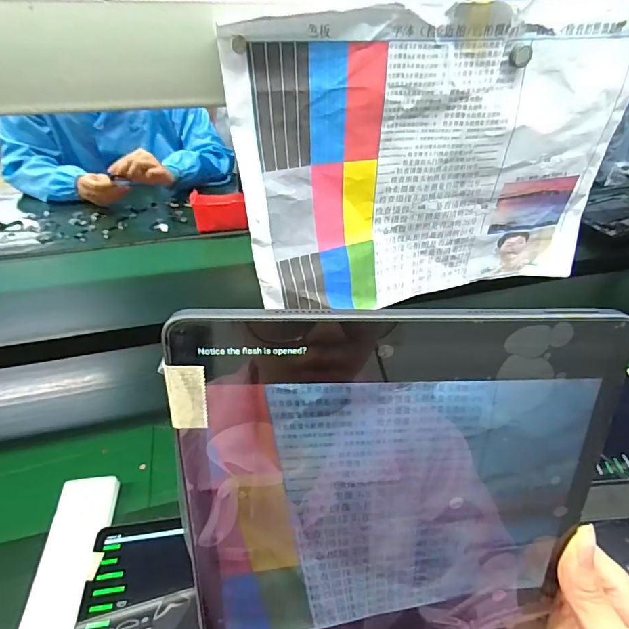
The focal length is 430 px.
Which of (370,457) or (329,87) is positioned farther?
(329,87)

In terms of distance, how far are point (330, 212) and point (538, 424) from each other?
0.702 feet

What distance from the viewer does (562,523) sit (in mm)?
178

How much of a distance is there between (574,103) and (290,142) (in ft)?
0.674

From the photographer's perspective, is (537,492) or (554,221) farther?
(554,221)

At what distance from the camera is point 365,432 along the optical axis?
0.160 metres

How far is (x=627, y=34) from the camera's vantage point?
11.38 inches

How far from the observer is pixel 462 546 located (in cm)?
17.8

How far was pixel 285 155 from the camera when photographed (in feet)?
0.952

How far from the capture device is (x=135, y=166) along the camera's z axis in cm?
105.1

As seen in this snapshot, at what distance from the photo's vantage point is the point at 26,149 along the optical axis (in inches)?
46.12

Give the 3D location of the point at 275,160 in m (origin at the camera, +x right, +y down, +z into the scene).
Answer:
(-0.023, -0.099, 0.290)

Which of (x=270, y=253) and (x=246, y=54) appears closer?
(x=246, y=54)

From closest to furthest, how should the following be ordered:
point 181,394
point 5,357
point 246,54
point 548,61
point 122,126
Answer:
point 181,394 < point 246,54 < point 548,61 < point 5,357 < point 122,126

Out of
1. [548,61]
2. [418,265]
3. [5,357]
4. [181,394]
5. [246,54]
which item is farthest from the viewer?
[5,357]

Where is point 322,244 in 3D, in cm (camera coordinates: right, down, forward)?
(0.8, -5.2, 33.0)

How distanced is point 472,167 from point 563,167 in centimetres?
8.3

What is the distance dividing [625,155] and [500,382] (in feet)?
5.416

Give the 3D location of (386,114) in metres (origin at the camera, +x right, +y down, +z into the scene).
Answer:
(0.048, -0.129, 0.289)

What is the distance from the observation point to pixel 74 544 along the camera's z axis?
1.398 ft

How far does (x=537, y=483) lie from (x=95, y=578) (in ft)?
1.362

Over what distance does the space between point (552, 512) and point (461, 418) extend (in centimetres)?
6.9

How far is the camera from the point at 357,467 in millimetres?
164
